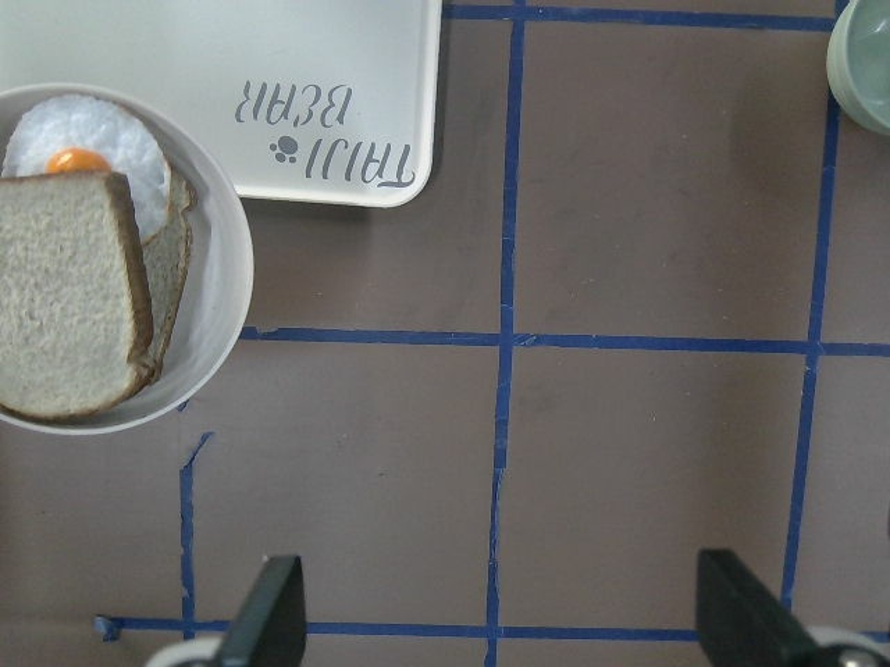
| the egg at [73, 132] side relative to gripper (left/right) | left |
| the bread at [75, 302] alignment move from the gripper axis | left: 8.0in and up: 2.1in |
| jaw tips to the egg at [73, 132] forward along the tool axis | 7.6in |
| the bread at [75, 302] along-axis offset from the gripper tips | 6.9in |
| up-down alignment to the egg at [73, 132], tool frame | up: 5.6in |
